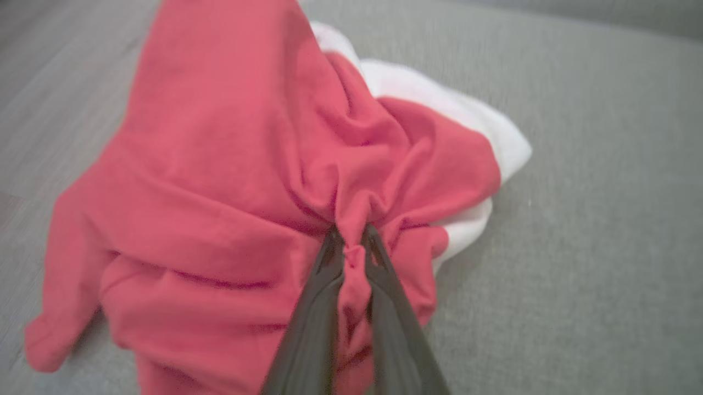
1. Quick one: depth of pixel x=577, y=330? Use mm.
93mm.
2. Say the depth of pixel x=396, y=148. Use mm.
108mm.
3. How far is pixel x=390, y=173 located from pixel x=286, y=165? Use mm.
39mm.
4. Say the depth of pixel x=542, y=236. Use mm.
108mm.
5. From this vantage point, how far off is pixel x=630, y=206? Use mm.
110mm.
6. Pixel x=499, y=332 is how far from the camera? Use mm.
95mm.
